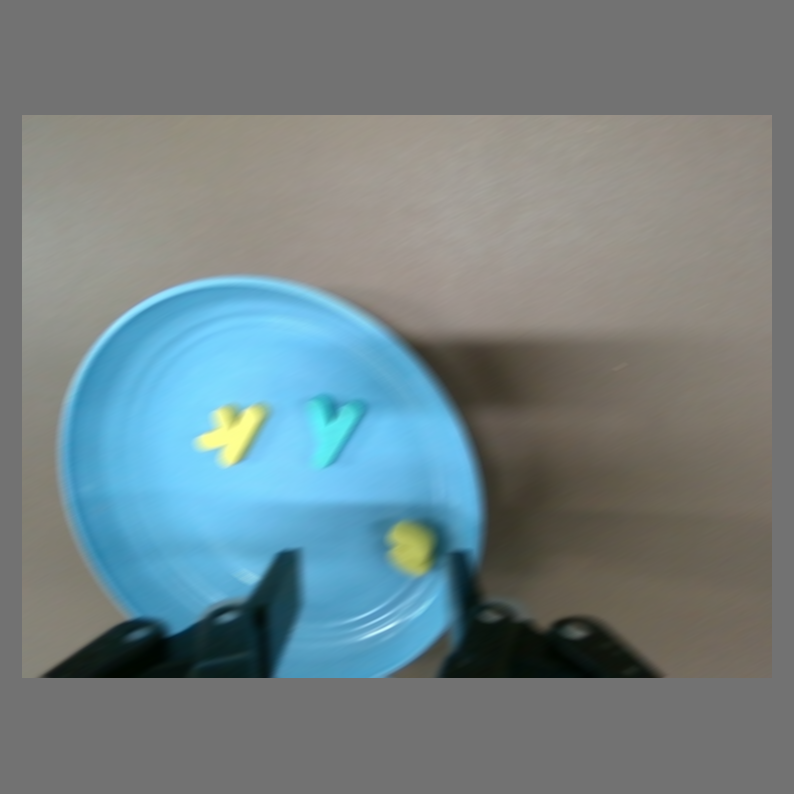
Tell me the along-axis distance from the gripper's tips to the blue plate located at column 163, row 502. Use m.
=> 0.063
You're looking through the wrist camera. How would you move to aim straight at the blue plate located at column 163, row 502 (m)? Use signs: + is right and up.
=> [-0.109, 0.006]
